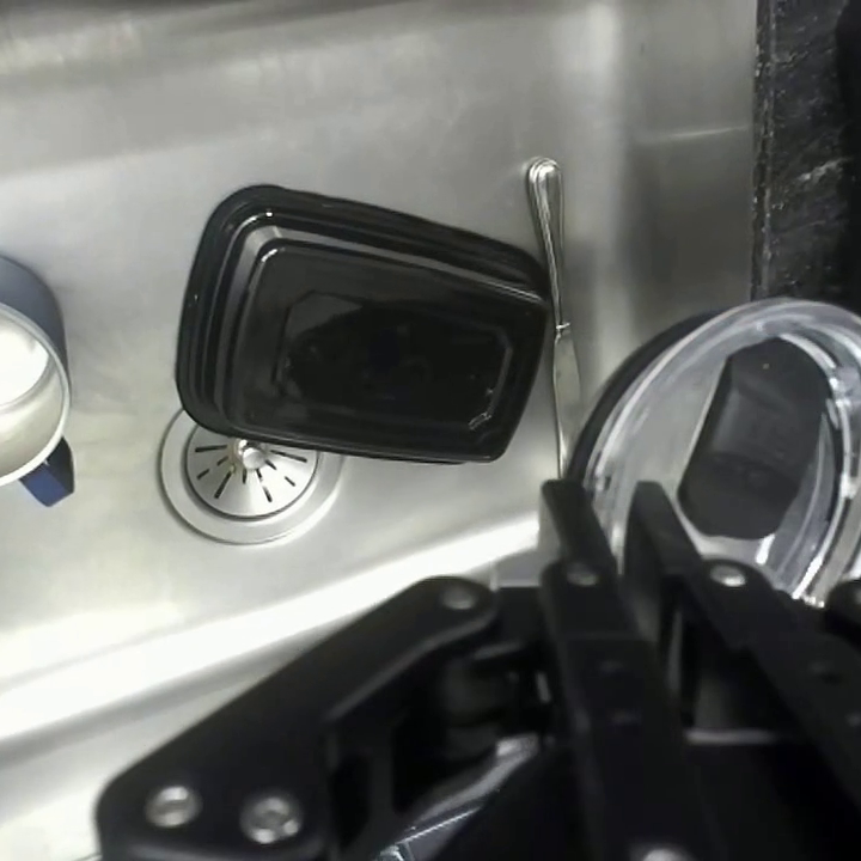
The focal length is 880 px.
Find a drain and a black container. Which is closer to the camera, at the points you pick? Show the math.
Drain: pixel (246, 488), depth ≈ 56.5 cm
Black container: pixel (364, 315), depth ≈ 49.0 cm
Comparison: 49.0 < 56.5
Closer to the camera: black container
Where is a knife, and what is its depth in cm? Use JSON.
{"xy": [544, 181], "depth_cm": 54.8}
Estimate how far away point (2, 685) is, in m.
0.559
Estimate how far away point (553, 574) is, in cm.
12.9
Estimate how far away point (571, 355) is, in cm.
60.5
